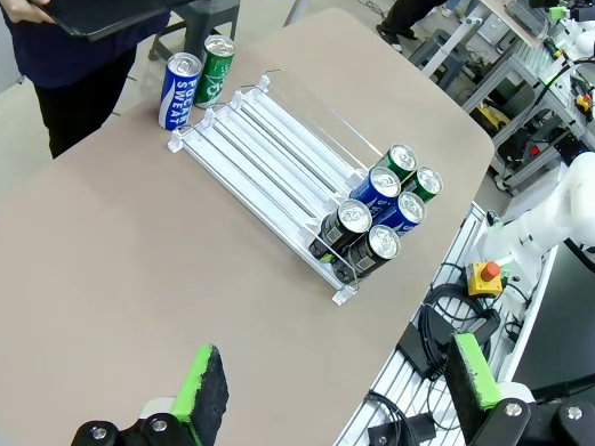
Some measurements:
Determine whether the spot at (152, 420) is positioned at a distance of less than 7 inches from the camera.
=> Yes.
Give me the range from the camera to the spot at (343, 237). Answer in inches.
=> 22.5 inches.
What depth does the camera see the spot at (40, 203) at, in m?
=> 0.523 metres.
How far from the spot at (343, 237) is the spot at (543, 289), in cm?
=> 74.9 centimetres.
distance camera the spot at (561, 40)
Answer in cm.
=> 207.0 centimetres.
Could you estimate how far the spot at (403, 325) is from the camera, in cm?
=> 66.5 centimetres.
